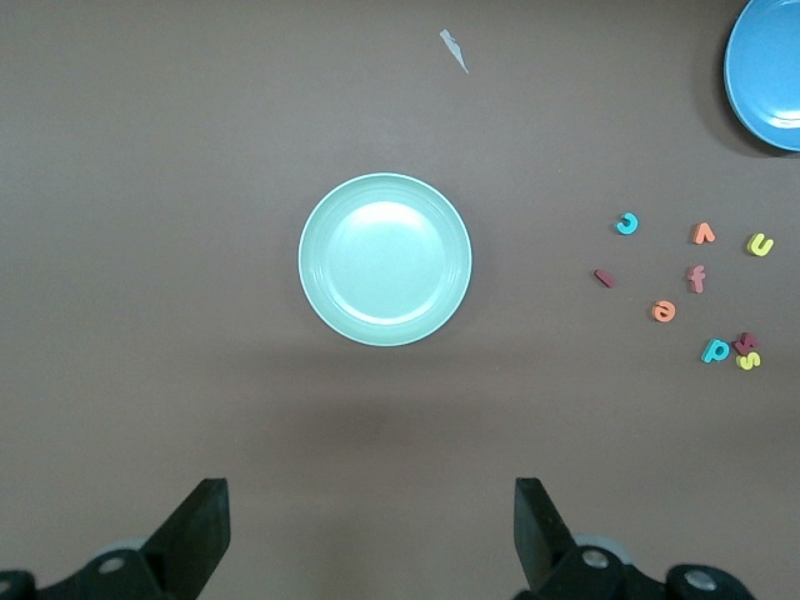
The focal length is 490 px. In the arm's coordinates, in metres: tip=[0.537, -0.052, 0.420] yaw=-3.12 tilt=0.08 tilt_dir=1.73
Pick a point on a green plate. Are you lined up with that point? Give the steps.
Green plate: at (384, 259)
Where the gripper would land: (391, 300)
Error right in the picture ≈ -0.007 m
Error up in the picture ≈ 0.049 m
Picture right, in the arm's axes = (cos(yaw), sin(yaw)) = (cos(-3.12), sin(-3.12)) = (-1.000, -0.022)
Picture up, in the arm's axes = (-sin(yaw), cos(yaw)) = (0.022, -1.000)
Move = error right · picture right + error up · picture up = -0.007 · (-1.000, -0.022) + 0.049 · (0.022, -1.000) = (0.008, -0.049) m
Target = tip + move = (0.537, -0.052) + (0.008, -0.049) = (0.545, -0.101) m
Distance to move = √(0.008² + (-0.049)²) = 0.050 m
Lined up (within 0.02 m)? 0.050 ≥ 0.02, so no
